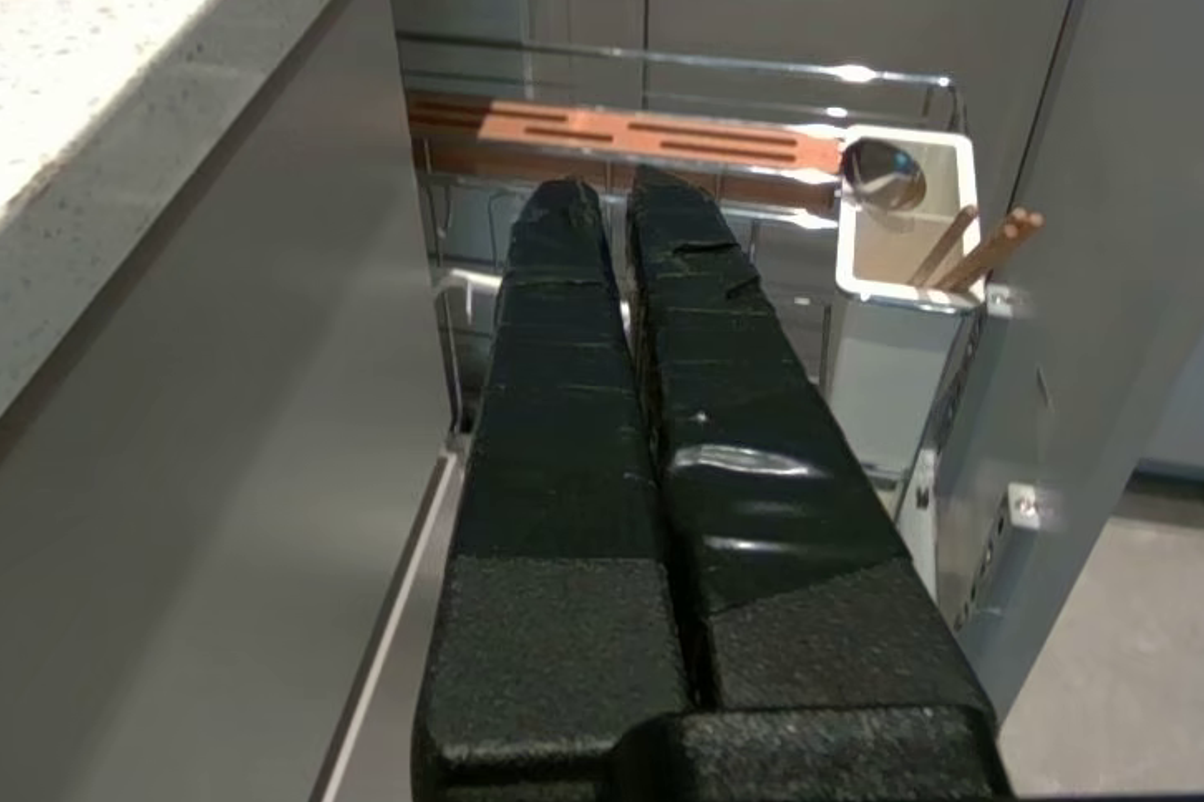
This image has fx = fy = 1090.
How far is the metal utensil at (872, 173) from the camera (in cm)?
61.6
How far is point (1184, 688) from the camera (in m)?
0.938
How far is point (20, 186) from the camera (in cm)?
23.2
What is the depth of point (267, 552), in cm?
41.8
